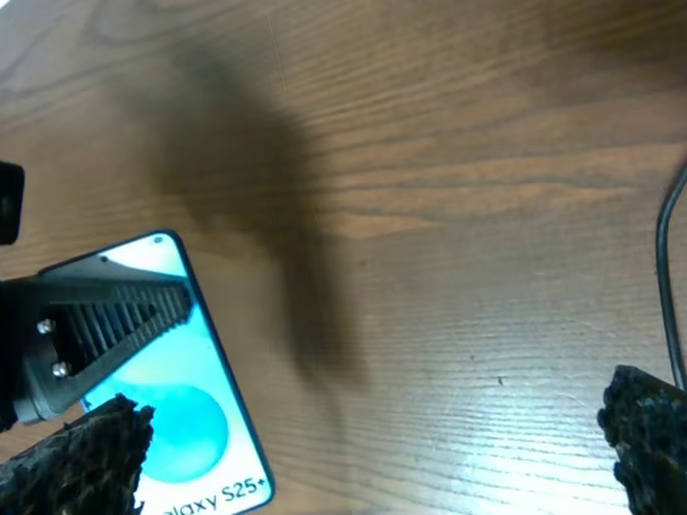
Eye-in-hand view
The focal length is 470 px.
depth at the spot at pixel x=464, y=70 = 11 in
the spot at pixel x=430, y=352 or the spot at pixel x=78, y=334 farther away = The spot at pixel x=430, y=352
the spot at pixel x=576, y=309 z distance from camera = 10 in
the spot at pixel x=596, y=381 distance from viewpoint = 9 in
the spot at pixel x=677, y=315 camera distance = 9 in
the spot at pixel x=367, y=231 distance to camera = 12 in
